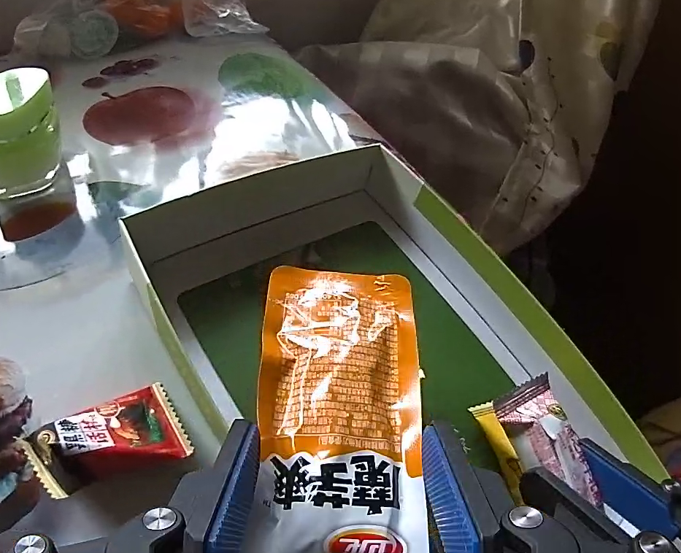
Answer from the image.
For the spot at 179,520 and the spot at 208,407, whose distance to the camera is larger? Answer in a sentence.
In terms of distance to the camera, between the spot at 179,520 and the spot at 208,407 the larger belongs to the spot at 208,407.
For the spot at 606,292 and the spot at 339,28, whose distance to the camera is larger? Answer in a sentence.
In terms of distance to the camera, between the spot at 606,292 and the spot at 339,28 the larger belongs to the spot at 606,292.
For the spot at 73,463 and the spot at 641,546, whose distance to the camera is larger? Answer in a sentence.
In terms of distance to the camera, between the spot at 73,463 and the spot at 641,546 the larger belongs to the spot at 73,463.
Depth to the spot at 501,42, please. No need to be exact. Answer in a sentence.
From the viewpoint of this photo, the spot at 501,42 is 21 in away.
